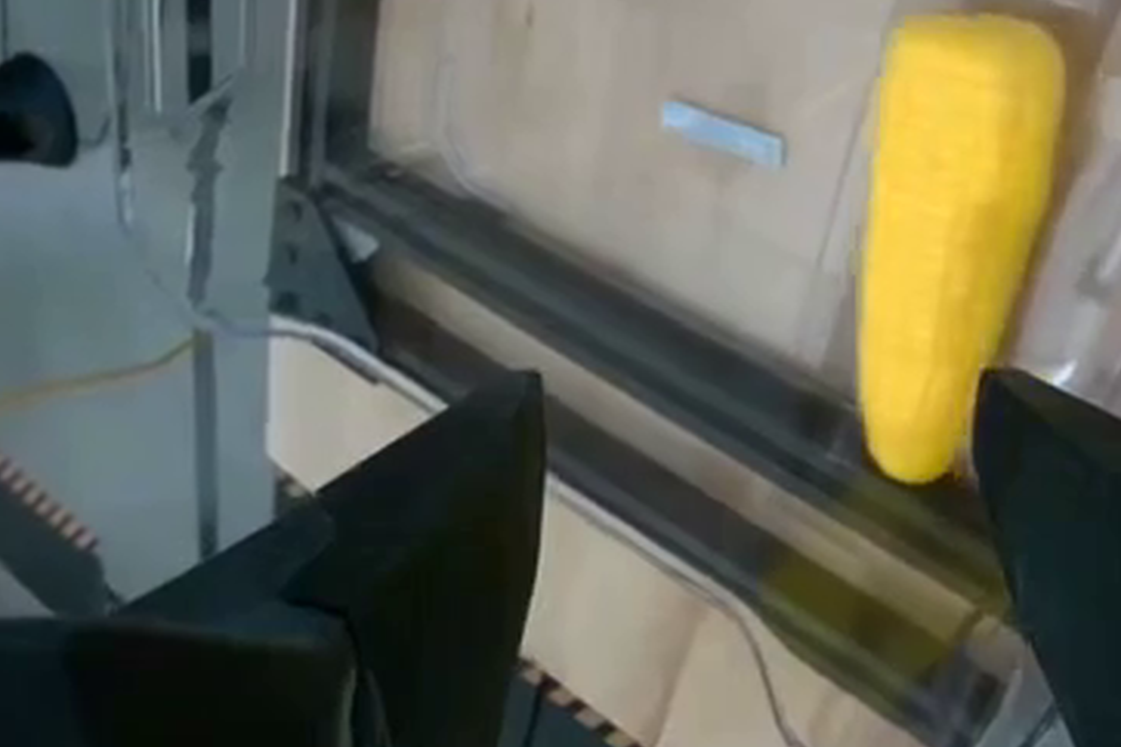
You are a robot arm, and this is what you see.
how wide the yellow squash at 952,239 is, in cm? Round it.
4 cm
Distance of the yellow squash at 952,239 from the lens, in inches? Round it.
9 in
